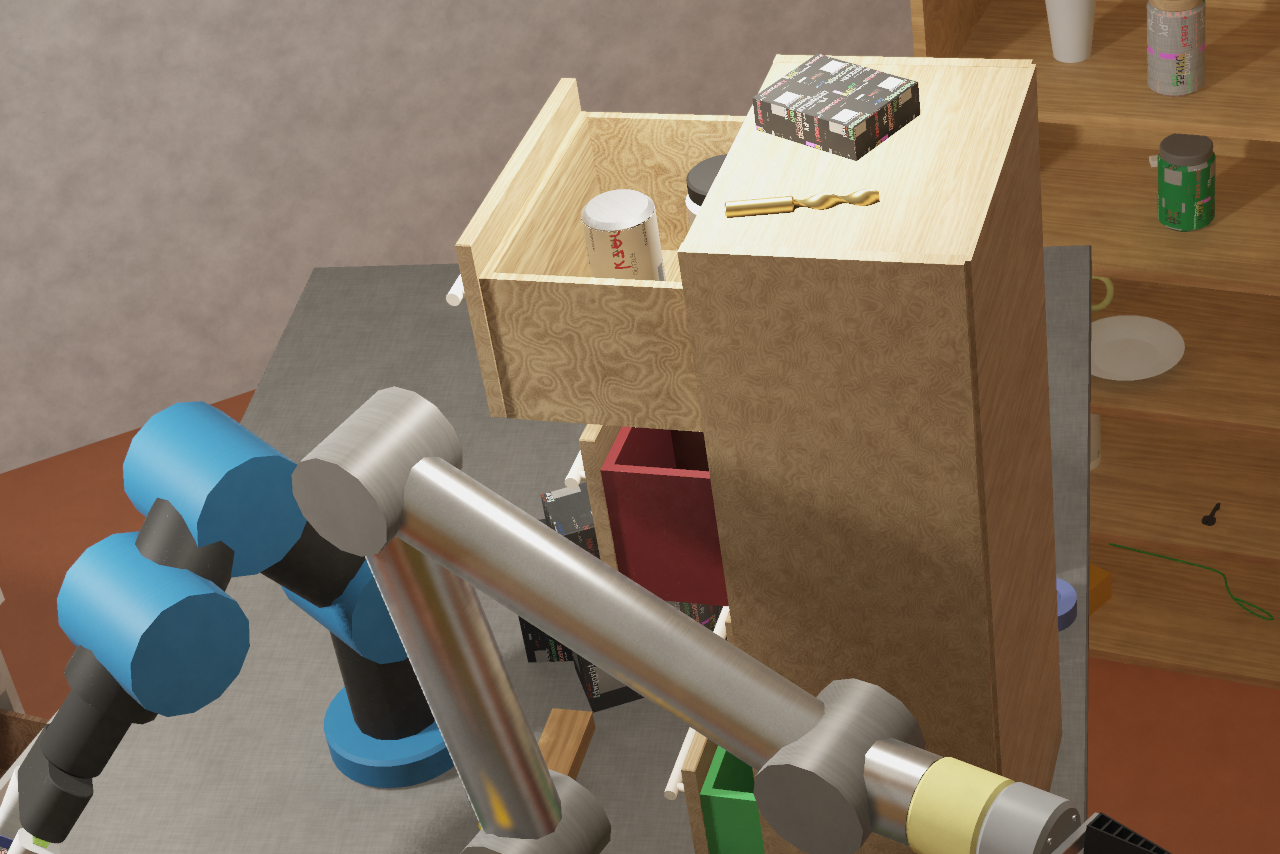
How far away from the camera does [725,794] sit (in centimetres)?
192.2

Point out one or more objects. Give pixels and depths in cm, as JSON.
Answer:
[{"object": "box", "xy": [837, 106], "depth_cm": 165.7}]

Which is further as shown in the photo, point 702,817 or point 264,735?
point 264,735

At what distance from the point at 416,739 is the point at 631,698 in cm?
20.4

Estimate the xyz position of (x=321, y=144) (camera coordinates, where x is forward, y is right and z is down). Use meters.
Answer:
(4.210, -0.562, -0.498)

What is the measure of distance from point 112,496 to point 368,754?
2160 millimetres

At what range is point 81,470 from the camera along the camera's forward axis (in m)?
4.28

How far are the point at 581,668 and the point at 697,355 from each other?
64.6 centimetres

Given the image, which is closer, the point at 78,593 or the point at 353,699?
the point at 78,593

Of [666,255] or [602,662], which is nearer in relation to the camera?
[602,662]

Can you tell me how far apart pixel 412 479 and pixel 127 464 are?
0.41 metres

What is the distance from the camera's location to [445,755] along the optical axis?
7.101ft

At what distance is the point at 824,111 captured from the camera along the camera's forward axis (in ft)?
5.43

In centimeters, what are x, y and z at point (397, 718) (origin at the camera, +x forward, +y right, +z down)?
(215.7, -21.9, 26.3)

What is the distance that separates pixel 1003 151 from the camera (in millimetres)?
1632

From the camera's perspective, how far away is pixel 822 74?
1.70m

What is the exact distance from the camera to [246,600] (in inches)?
95.28

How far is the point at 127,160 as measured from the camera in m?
4.09
